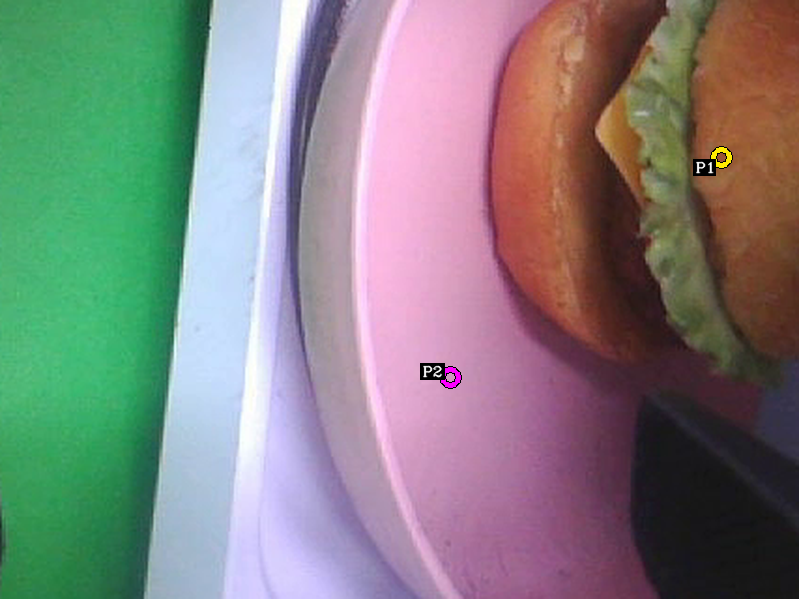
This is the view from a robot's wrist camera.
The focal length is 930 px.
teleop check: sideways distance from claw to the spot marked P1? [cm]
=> Maybe 9.4 centimeters to the right.
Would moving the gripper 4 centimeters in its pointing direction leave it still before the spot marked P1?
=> yes
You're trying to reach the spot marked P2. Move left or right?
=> Right, as far as I can tell.
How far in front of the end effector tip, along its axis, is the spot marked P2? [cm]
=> About 11.1 centimeters along the axis.
